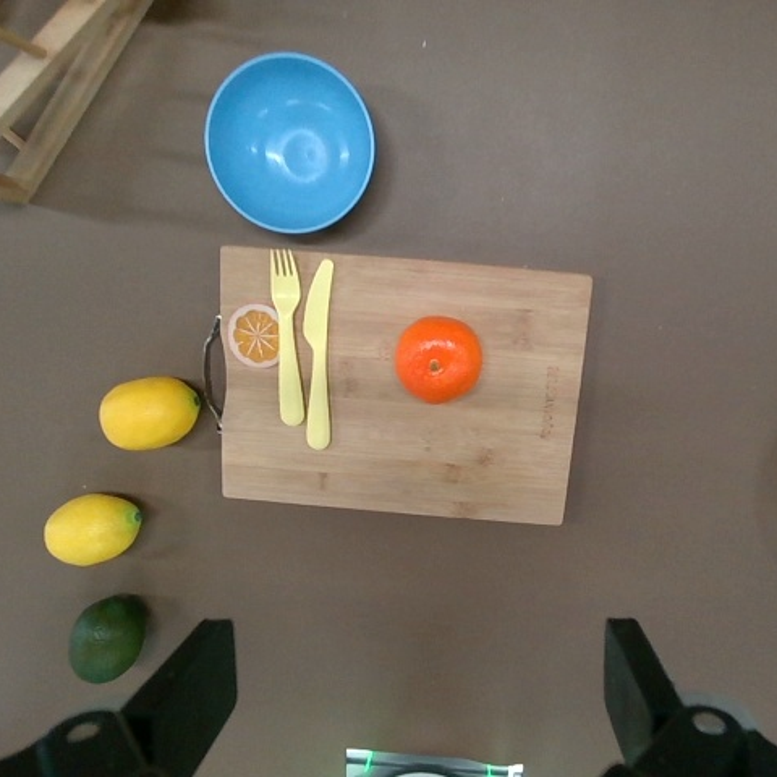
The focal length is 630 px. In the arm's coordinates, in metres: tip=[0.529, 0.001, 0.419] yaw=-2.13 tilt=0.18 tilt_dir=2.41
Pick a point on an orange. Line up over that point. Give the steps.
Orange: at (441, 348)
Where the gripper would land: (463, 354)
Error right in the image ≈ -0.018 m
Error up in the image ≈ 0.005 m
Image right, in the arm's axes = (cos(yaw), sin(yaw)) = (cos(-2.13), sin(-2.13)) = (-0.531, -0.848)
Image up, in the arm's axes = (-sin(yaw), cos(yaw)) = (0.848, -0.531)
Move = error right * image right + error up * image up = -0.018 * (-0.531, -0.848) + 0.005 * (0.848, -0.531) = (0.014, 0.013) m
Goal = tip + move = (0.529, 0.001) + (0.014, 0.013) = (0.543, 0.014) m
Length of the move = sqrt(0.014^2 + 0.013^2) = 0.019 m
Lined up before the move (within 0.02 m)? 0.019 < 0.02, so yes
